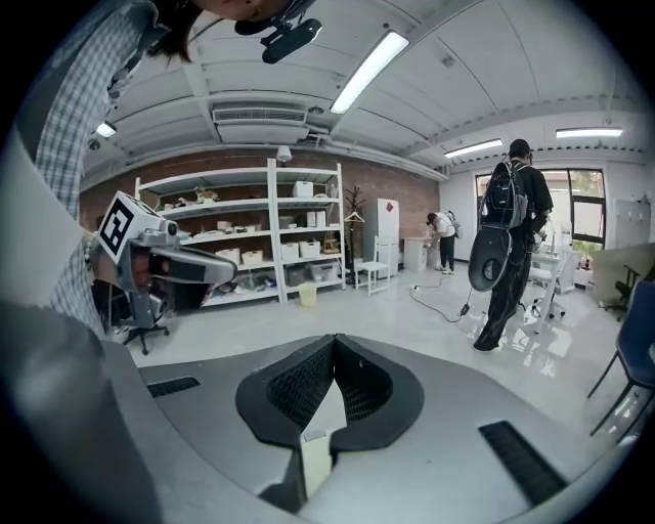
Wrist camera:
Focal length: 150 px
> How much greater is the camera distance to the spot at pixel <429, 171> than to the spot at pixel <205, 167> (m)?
1.47
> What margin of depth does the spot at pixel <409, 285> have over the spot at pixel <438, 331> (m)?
1.23
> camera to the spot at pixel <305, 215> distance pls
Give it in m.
2.36
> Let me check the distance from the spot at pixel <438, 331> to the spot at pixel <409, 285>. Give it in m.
1.29
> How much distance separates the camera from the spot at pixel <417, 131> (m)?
2.22
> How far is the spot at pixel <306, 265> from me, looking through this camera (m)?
2.53
